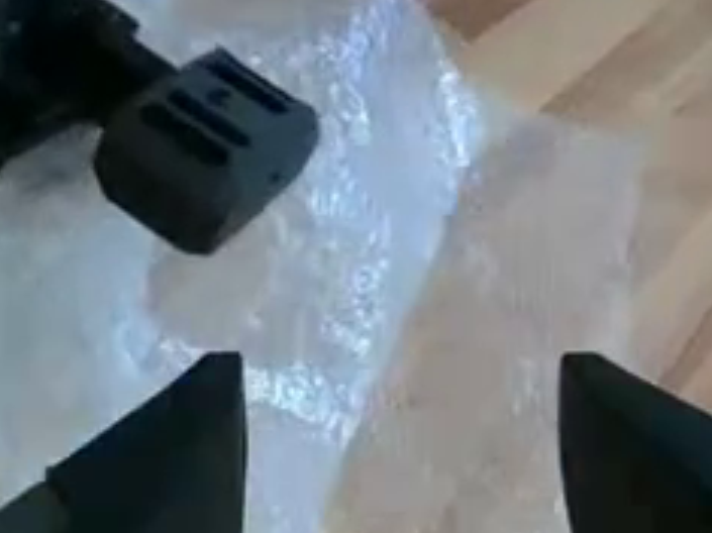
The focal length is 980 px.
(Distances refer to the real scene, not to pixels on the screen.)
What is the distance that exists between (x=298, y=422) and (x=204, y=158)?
5.34 inches

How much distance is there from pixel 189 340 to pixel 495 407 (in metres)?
0.117

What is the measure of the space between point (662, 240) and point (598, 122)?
0.065 meters

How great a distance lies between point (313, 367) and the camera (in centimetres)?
35.9

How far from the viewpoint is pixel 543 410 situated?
1.234ft

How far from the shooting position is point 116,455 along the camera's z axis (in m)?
0.077

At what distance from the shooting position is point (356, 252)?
0.387 meters

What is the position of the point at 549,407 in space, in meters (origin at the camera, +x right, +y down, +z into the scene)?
(0.073, 0.053, 0.378)

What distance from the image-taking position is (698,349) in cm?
40.7

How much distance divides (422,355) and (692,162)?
0.584 ft

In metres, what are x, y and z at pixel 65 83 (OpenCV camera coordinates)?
(-0.077, -0.048, 0.254)

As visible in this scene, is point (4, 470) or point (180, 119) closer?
point (180, 119)

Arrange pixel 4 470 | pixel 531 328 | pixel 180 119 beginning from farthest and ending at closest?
pixel 531 328 > pixel 4 470 > pixel 180 119

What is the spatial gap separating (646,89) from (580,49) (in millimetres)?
38

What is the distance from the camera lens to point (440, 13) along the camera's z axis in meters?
0.473

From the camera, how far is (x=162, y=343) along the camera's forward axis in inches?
13.81

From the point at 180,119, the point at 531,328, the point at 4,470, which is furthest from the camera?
the point at 531,328

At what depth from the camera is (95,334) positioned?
1.140ft

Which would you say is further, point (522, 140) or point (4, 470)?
point (522, 140)

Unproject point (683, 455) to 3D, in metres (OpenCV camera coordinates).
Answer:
(0.026, 0.015, 0.080)

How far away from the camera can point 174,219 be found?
237 millimetres

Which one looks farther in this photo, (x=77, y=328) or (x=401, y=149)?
(x=401, y=149)

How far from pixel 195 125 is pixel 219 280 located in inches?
4.98
